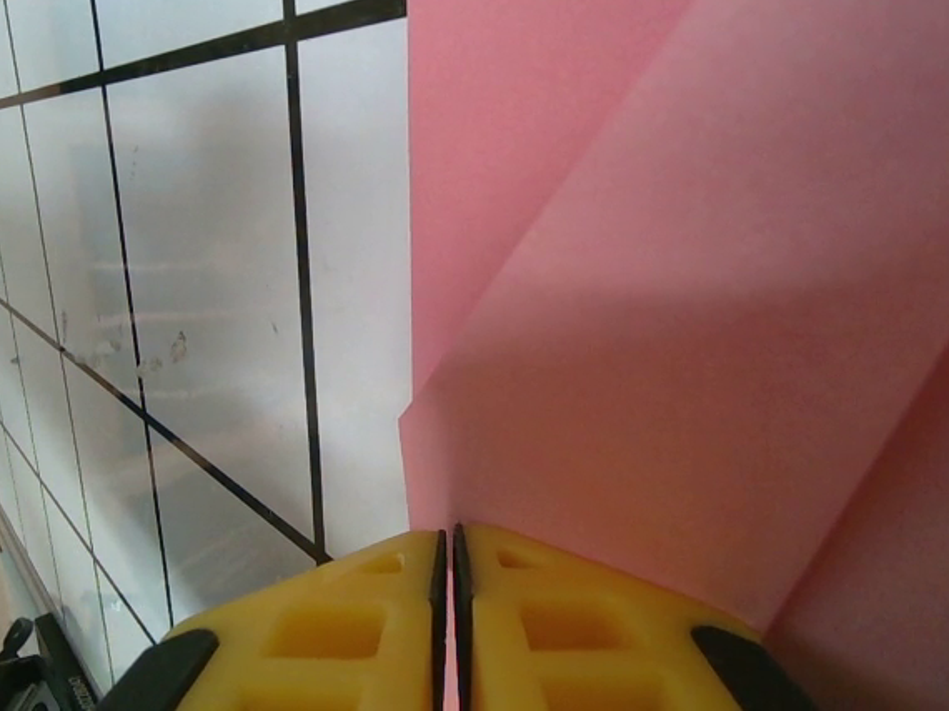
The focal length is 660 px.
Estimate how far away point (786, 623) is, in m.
0.063
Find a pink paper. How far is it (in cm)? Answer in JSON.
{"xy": [666, 395], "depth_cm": 6.7}
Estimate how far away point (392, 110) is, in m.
0.094
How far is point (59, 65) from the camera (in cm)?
20.7
